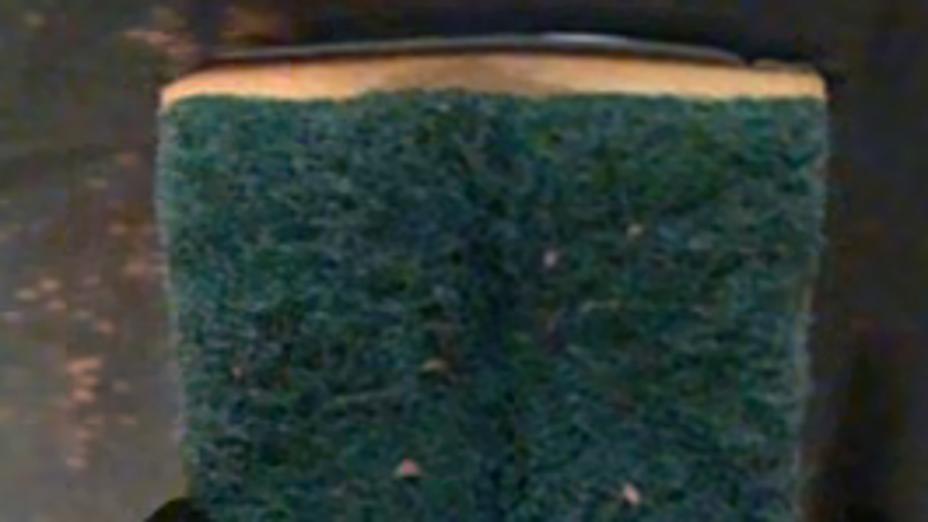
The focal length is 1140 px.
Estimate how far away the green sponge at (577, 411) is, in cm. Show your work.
Real size ≈ 4.6 cm
Edge pixels: (183, 411), (800, 411)
Apparent size = 800 − 183 = 617 px
Distance = focal length × real size ÷ apparent size = 1140 × 4.6 ÷ 617 = 8.5 cm
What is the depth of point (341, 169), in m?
0.083
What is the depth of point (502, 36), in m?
0.115
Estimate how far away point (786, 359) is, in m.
0.084
